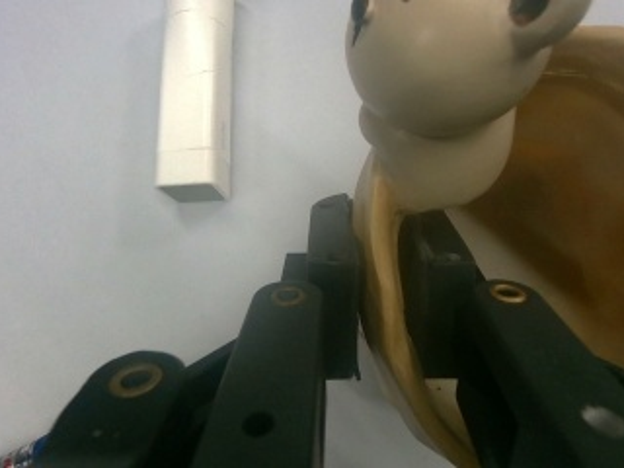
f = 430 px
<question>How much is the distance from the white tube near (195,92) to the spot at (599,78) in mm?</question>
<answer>115 millimeters</answer>
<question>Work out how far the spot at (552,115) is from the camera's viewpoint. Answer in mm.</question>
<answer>78 millimeters</answer>
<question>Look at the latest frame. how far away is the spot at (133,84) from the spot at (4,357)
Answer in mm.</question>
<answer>106 millimeters</answer>
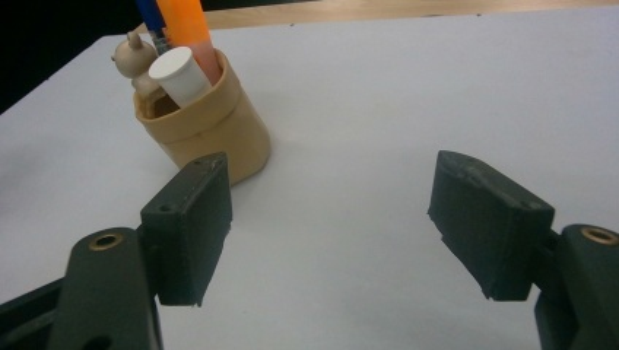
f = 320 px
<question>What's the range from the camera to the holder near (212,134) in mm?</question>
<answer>197 millimeters</answer>
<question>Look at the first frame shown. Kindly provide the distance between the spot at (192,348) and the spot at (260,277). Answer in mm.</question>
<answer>31 millimeters</answer>
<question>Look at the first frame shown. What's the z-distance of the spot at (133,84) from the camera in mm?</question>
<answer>168 millimeters</answer>
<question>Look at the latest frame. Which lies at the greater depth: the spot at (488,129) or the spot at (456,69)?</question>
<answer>the spot at (456,69)</answer>
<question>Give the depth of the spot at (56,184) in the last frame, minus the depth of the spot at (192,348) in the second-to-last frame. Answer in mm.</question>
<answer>169 millimeters</answer>
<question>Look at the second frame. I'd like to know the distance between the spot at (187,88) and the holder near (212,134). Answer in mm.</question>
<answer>32 millimeters</answer>
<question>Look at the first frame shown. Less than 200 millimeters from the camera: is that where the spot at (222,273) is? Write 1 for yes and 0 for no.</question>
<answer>1</answer>
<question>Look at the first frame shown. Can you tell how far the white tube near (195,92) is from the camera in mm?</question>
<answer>141 millimeters</answer>
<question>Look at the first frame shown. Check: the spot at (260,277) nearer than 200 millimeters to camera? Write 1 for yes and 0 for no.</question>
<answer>1</answer>
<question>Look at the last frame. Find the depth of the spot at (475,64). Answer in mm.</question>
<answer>249 millimeters</answer>
